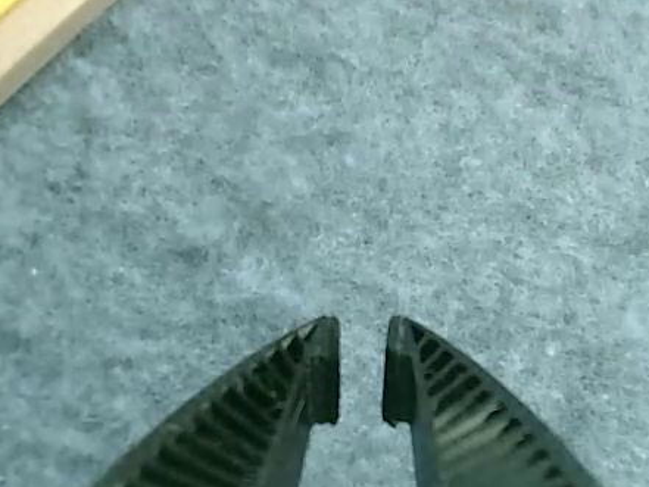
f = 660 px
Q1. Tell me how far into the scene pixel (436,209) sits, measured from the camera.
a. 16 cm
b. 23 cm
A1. a

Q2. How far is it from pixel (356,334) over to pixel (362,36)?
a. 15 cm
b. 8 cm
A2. b

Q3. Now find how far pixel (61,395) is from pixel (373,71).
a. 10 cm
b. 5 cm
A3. a

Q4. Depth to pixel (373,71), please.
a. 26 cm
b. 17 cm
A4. b

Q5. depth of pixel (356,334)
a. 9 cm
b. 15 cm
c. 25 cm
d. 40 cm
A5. b

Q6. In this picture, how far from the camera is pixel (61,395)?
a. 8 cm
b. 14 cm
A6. b

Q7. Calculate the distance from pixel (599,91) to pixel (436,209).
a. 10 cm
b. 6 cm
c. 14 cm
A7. b

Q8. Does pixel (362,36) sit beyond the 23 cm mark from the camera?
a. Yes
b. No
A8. b

